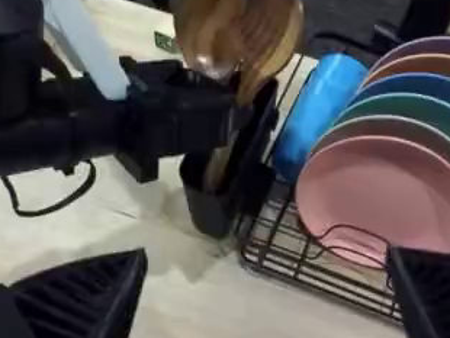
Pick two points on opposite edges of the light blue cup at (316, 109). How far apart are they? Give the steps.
Physical size ≈ 16.2 cm
Opposite edges: (278, 172), (349, 56)
Apparent size = √((349 - 278)² + (172 - 56)²) = 136 px
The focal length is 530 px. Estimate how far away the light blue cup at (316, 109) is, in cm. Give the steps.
Distance = focal length × physical size / apparent size = 530 × 16.2 / 136 = 63.1 cm
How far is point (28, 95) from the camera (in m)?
0.30
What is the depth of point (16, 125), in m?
0.31
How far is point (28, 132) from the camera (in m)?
0.31
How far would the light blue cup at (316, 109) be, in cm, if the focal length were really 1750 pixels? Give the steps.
Distance = focal length × physical size / apparent size = 1750 × 16.2 / 136 = 208.5 cm
